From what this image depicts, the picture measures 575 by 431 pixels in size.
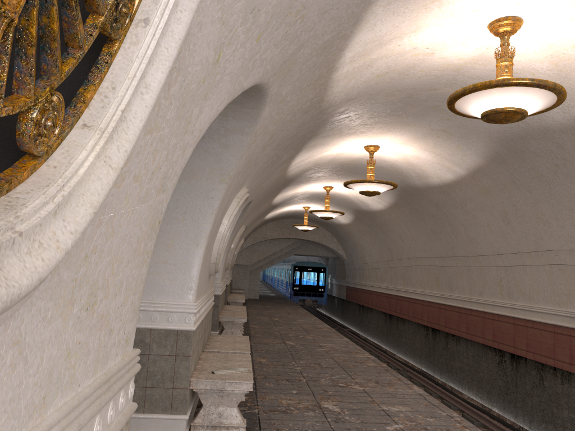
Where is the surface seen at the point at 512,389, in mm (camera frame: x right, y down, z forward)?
(4270, 3302, 9431)

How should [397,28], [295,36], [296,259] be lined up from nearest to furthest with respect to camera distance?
[295,36] < [397,28] < [296,259]

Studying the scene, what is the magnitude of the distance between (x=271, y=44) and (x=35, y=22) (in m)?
2.14

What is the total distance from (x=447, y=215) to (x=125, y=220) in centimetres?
1043

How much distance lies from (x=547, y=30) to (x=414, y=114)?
280 cm

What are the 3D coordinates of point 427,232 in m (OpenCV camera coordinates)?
(3.60, 0.44, 12.85)

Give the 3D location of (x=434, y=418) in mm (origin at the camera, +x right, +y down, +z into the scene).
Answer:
(1702, 2344, 5750)

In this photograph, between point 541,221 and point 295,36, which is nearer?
point 295,36

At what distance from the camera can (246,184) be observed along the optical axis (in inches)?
254

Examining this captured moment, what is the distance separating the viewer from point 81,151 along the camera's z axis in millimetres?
893

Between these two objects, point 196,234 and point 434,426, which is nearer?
point 196,234

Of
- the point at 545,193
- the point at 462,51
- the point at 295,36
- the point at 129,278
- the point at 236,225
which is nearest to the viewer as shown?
the point at 129,278

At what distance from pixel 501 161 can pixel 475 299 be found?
4.13 meters

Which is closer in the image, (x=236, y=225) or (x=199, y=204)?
(x=199, y=204)

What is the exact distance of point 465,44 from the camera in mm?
5094

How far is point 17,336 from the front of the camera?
0.93m

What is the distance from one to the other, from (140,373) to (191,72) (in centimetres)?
371

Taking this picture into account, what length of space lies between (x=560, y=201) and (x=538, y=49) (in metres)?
3.15

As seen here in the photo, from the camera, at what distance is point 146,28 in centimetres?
102

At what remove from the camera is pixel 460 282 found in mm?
11684

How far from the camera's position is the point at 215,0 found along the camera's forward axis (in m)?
1.59

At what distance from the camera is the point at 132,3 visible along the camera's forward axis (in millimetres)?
985

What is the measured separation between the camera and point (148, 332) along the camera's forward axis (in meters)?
4.72
